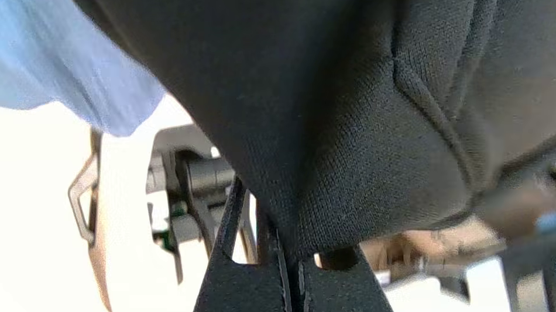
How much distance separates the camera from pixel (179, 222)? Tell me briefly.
I'd say 0.793 m.
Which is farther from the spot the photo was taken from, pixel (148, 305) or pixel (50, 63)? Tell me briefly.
Pixel (148, 305) is the more distant one.
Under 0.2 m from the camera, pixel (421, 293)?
no
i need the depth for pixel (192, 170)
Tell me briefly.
Looks like 0.748 m.
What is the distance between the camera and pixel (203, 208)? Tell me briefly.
0.786 m, roughly.
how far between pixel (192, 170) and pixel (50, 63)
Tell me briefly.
roughly 0.519 m
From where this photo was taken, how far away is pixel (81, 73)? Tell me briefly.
0.254 m.
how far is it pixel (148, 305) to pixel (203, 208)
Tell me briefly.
I'd say 0.270 m.
